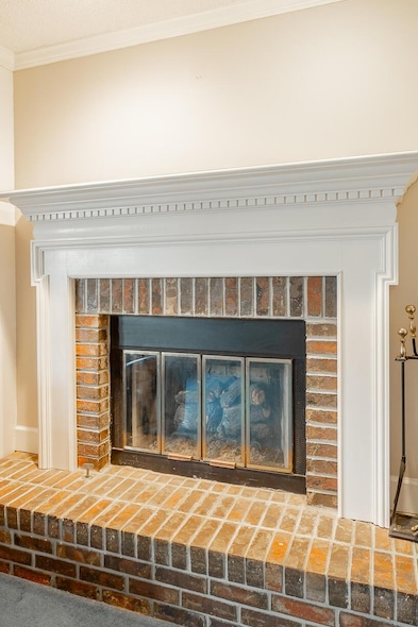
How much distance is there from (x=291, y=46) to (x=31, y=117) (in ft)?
4.80

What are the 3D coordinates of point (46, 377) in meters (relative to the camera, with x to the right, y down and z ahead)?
(-0.83, 0.32, 2.43)

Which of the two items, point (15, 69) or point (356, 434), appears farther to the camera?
point (15, 69)

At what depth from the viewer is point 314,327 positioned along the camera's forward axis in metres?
2.00

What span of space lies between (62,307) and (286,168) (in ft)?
4.32

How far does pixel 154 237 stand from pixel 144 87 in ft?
2.66

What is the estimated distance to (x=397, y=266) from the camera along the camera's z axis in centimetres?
181

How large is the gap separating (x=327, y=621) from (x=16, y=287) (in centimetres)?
213

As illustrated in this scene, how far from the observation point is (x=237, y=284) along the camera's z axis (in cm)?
209

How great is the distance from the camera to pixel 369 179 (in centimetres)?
174

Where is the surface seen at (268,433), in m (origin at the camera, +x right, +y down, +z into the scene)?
(0.27, 0.54, 2.26)

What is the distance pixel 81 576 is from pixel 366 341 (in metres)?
1.45

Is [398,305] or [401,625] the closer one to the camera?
[401,625]

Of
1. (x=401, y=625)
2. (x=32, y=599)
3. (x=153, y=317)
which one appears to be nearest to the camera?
(x=401, y=625)

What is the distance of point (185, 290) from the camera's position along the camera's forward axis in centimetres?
219

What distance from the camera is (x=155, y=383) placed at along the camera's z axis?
243 cm

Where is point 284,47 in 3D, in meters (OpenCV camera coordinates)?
(0.34, -1.20, 2.05)

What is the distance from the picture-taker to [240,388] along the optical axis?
228 centimetres

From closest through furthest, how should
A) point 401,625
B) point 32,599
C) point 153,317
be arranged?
1. point 401,625
2. point 32,599
3. point 153,317

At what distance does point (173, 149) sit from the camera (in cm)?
227

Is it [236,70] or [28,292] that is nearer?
[236,70]

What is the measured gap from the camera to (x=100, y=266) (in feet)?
7.50

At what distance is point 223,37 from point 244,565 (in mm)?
2199
